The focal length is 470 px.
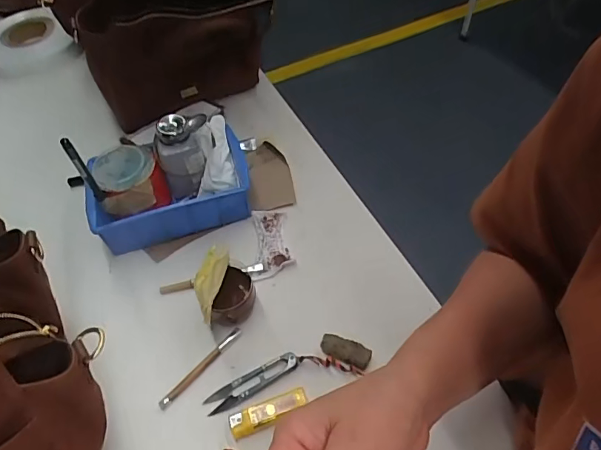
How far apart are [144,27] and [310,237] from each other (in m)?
0.341

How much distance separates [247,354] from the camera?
19.57 inches

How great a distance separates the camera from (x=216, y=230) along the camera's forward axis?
60.0 cm

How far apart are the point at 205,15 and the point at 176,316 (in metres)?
0.405

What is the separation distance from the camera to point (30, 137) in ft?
3.134

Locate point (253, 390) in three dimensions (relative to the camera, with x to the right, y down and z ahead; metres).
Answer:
(-0.048, 0.168, 0.472)

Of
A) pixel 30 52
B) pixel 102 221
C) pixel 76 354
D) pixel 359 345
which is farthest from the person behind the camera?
pixel 30 52

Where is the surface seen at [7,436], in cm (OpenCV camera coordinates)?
(-21.2, 15.3, 32.9)

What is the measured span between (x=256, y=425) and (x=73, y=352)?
19.2cm

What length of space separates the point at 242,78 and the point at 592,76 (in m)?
0.584

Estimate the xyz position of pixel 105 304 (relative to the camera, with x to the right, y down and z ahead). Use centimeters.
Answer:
(-24.4, 9.9, 57.2)

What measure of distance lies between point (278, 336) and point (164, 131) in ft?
0.926

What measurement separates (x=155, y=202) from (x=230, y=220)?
9.7cm

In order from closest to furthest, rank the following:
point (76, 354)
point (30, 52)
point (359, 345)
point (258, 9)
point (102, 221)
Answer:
point (76, 354) → point (359, 345) → point (102, 221) → point (258, 9) → point (30, 52)

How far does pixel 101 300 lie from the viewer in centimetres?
57.2

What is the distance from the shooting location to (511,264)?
1.202 feet

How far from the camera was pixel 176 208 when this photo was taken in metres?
0.557

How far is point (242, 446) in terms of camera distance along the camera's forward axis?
1.460 ft

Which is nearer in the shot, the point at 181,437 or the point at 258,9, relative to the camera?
the point at 181,437

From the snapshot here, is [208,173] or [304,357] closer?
[304,357]

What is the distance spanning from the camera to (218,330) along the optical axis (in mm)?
509

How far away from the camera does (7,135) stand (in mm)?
940

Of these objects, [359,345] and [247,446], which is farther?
[359,345]
